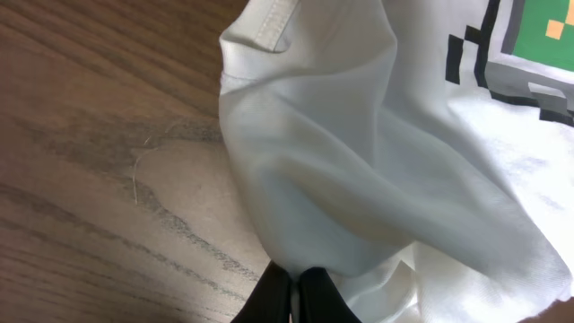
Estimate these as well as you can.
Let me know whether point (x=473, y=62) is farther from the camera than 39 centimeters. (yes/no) no
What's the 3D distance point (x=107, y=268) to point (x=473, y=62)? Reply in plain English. approx 22.8 centimeters
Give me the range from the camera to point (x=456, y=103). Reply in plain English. Point (x=456, y=103) sits about 16.2 centimeters away.
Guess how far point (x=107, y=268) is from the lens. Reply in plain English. It's about 15.2 centimeters away.
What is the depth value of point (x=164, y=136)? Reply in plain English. Roughly 14.7 centimeters.
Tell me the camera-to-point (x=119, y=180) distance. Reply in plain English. I'd say 14.8 centimeters.
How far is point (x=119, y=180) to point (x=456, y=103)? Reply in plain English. 18.6 centimeters or so.
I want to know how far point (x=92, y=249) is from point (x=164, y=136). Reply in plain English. Best guess: 7.1 centimeters.
